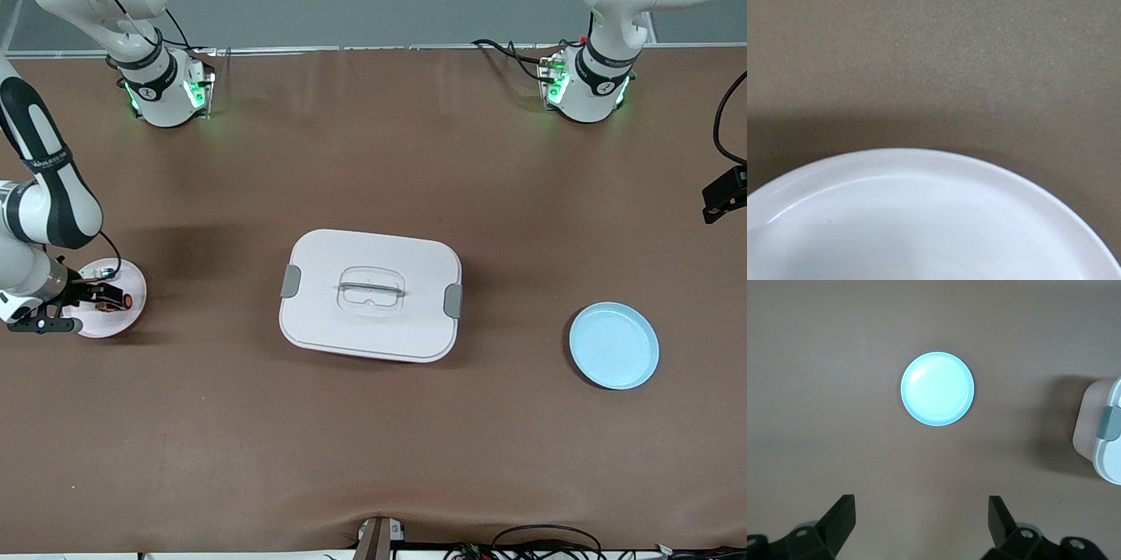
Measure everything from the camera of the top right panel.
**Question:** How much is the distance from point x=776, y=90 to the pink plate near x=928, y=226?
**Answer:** 76 mm

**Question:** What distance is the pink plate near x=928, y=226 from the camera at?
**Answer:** 182 mm

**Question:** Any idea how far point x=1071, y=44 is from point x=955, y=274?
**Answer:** 96 mm

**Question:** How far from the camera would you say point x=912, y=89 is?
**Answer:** 182 mm

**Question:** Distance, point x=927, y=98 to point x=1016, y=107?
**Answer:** 34 mm

